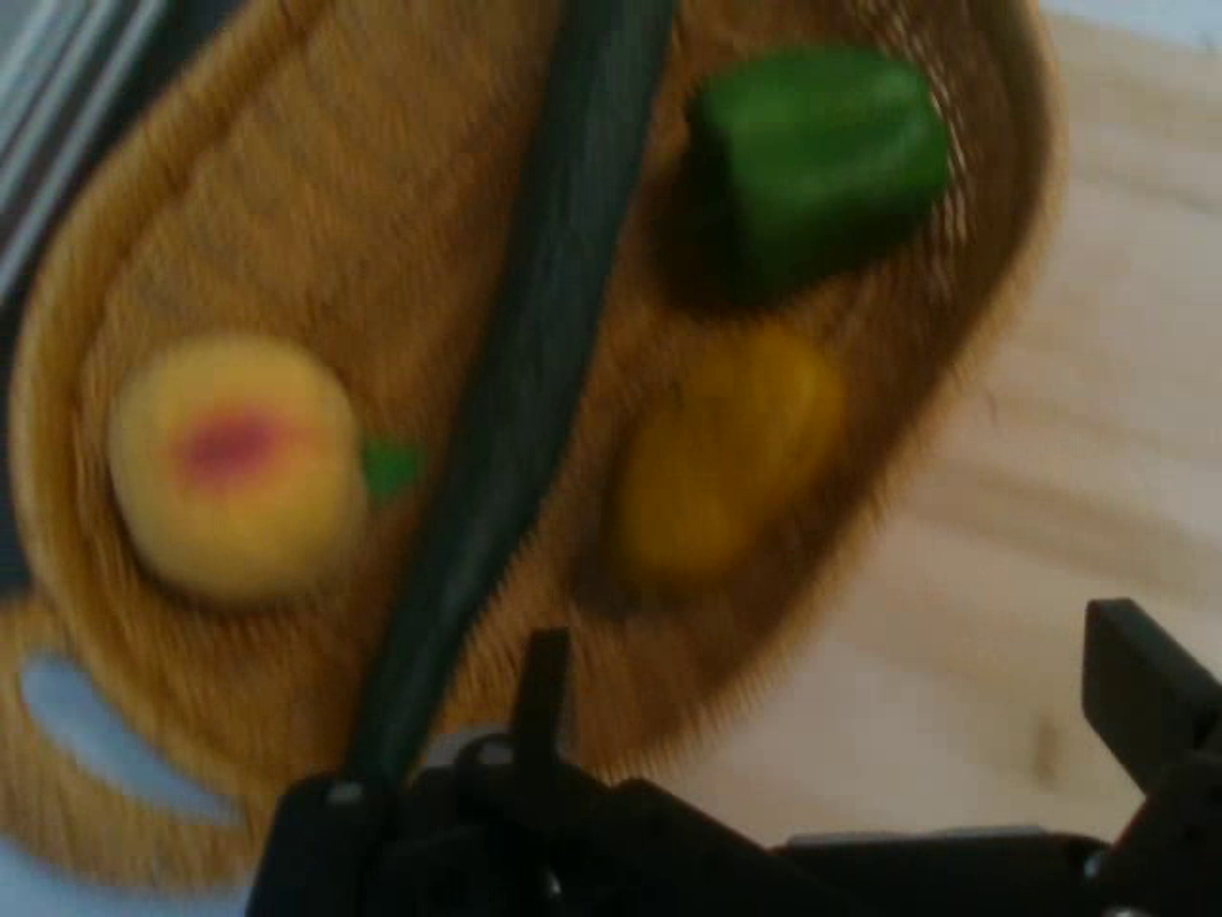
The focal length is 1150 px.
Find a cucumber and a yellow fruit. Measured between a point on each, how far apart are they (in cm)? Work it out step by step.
Cucumber: pixel (526, 383), depth ≈ 36.2 cm
Yellow fruit: pixel (728, 449), depth ≈ 34.1 cm
Offset in the image plane ≈ 6.5 cm
Depth offset = 36.2 - 34.1 = 2.1 cm
Straight-line distance = √(offset in the image plane² + depth offset²) = √(6.5² + 2.1²) = 6.8 cm
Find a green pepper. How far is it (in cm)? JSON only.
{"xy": [820, 157], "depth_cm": 36.8}
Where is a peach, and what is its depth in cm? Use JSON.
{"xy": [231, 467], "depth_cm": 35.1}
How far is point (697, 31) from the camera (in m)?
0.442
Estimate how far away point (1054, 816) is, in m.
0.358
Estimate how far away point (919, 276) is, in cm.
39.3
